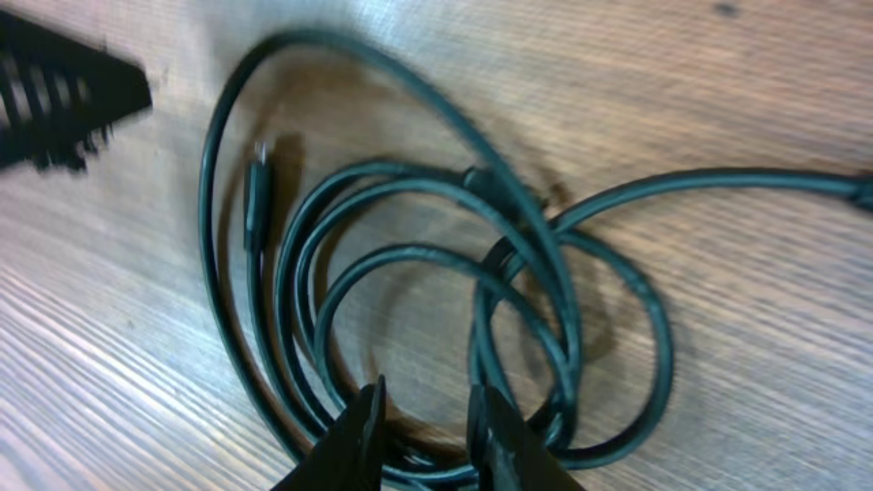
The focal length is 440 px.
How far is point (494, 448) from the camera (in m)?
0.073
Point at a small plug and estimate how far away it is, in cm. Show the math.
Position in the image: (259, 172)
Endpoints: (255, 251), (259, 142)
Size in the image = sqrt((259 - 255)**2 + (251 - 142)**2) = 109 px
Real size ~ 4.6 cm
Depth = focal length * real size / size in the image = 440 * 4.6 / 109 = 18.6 cm
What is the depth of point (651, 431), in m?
0.145
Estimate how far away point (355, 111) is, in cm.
16.8
